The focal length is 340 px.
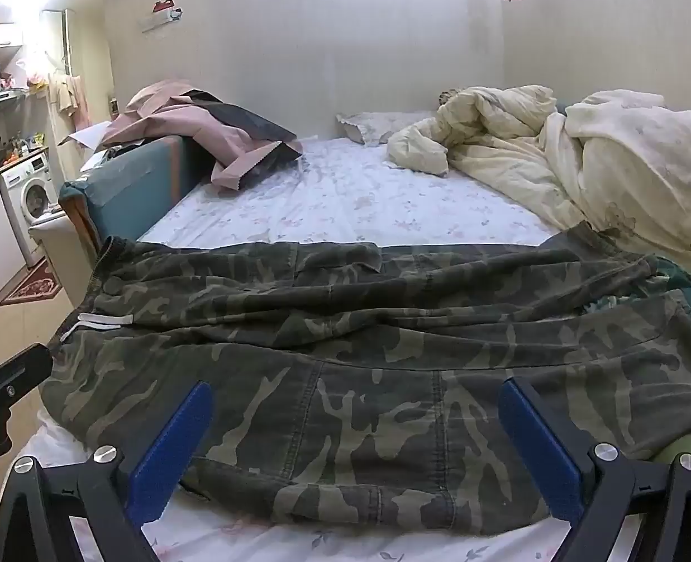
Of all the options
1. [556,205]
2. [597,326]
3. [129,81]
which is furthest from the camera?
[129,81]

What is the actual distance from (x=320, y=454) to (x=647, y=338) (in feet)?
1.341

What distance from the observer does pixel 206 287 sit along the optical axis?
1.728ft

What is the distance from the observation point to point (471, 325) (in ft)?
1.364

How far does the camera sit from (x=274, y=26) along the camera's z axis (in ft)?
4.319

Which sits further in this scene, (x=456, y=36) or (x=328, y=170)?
(x=456, y=36)

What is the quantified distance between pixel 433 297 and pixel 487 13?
1795 mm

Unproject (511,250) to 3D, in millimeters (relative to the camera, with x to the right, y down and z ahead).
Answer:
(293, -54, 561)

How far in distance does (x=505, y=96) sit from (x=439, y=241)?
649 mm

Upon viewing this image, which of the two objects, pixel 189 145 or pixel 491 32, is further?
pixel 491 32

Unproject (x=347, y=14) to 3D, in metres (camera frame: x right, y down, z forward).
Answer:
(-0.002, -1.302, 1.319)

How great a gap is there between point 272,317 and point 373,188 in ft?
1.883

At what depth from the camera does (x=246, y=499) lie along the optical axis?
24.2cm

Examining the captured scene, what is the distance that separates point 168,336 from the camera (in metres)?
0.421

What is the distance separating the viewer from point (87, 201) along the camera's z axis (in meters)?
0.508

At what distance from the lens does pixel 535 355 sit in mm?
353

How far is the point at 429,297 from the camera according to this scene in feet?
1.472

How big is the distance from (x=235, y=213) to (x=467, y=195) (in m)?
0.586

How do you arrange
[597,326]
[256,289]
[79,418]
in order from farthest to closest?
[256,289], [597,326], [79,418]

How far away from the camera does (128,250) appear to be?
22.92 inches

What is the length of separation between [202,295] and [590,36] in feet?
5.023

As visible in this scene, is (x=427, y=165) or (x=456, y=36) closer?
(x=427, y=165)

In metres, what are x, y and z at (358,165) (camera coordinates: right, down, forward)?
(0.044, -0.392, 1.126)
